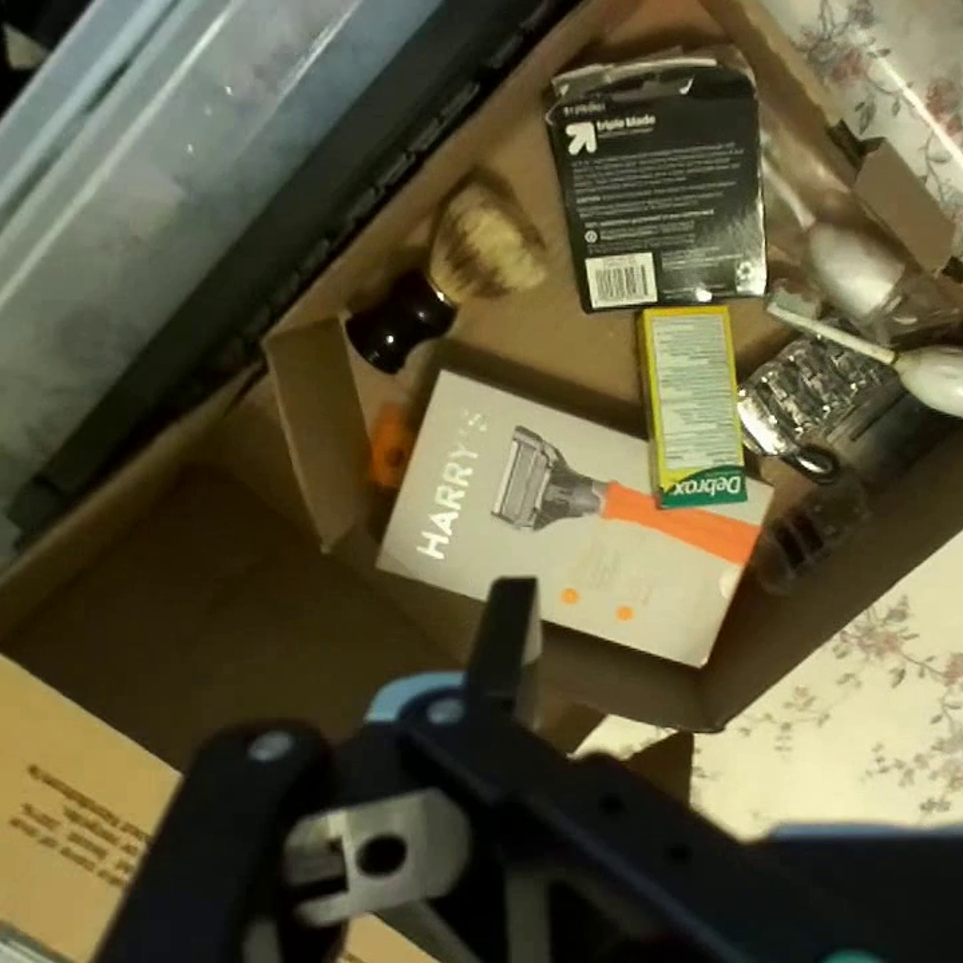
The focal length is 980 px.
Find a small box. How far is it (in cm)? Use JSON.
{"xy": [697, 400], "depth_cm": 50.1}
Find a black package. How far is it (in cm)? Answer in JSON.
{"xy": [660, 187], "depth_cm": 47.6}
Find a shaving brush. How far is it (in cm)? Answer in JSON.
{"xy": [471, 254], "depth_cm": 47.6}
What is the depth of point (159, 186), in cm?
28.6
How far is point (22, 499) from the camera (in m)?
0.412
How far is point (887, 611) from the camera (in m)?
0.596
